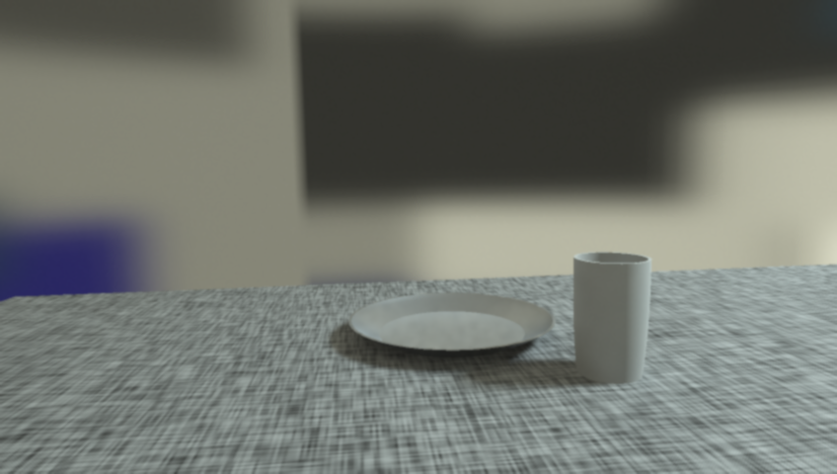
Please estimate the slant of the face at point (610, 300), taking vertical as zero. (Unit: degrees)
1°
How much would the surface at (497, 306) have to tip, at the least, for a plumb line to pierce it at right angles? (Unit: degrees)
29°
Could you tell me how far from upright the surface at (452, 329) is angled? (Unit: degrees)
90°
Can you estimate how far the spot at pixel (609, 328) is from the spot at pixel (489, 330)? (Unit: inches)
6 in
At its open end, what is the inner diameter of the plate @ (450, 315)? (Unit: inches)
7 in
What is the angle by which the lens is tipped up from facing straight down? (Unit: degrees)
83°
